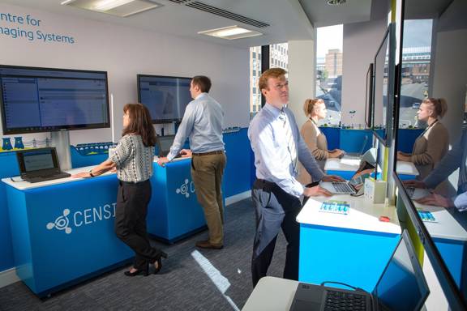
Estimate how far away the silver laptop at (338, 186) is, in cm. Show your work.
Edge pixels: (320, 185), (362, 185)
Actual span: about 29.7 cm
Span in the image = 362 - 320 = 42 px
Focal length: about 340 px
Distance from the camera = focal length * actual span / span in the image = 340 * 29.7 / 42 = 240.4 cm
